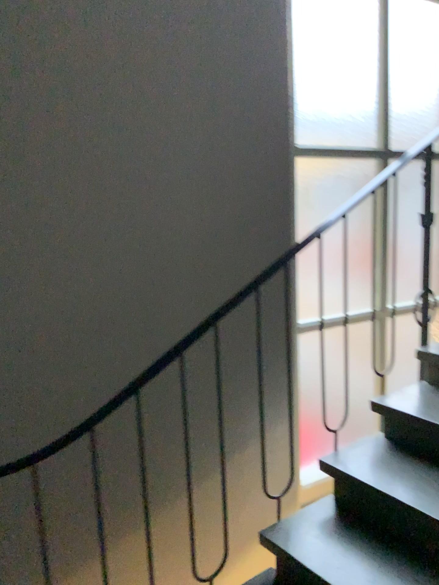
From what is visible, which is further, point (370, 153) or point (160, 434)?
point (370, 153)

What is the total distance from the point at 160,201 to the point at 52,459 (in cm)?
97

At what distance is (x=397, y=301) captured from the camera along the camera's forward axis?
2816 millimetres

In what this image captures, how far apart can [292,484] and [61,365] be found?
1.16 m

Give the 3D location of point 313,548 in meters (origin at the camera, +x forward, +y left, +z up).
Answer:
(1.58, -0.31, -0.85)

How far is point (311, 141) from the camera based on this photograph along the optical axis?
7.95 feet

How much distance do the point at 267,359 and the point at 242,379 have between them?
5.6 inches

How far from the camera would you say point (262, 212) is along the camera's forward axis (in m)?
2.01

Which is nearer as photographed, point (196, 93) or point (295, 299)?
point (196, 93)

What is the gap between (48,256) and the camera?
1581mm

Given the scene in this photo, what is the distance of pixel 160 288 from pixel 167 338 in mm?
195

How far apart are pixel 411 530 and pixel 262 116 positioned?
1579 millimetres

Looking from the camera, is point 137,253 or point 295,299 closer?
point 137,253

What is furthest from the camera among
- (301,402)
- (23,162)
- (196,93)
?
(301,402)

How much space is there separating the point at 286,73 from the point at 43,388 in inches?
60.8

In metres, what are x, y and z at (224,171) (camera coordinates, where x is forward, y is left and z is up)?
(1.89, -0.02, 0.44)

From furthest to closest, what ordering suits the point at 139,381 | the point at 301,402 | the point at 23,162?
the point at 301,402
the point at 139,381
the point at 23,162

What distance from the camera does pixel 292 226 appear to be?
2268mm

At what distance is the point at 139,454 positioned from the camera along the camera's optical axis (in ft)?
5.33

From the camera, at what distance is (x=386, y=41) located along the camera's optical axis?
254 cm

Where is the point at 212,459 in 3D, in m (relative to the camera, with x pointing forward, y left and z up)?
(1.94, 0.02, -0.69)

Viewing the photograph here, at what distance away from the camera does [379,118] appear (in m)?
2.61

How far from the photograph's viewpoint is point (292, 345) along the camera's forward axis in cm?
223
